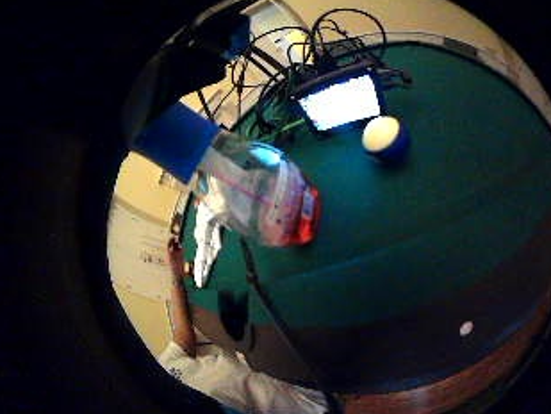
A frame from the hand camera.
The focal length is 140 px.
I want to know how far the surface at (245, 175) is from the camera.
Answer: Estimated at 11.0 cm.
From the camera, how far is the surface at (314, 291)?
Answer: 10.3 cm, roughly.
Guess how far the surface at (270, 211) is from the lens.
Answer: Estimated at 12.1 cm.
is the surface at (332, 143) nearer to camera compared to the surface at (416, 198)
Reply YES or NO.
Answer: NO
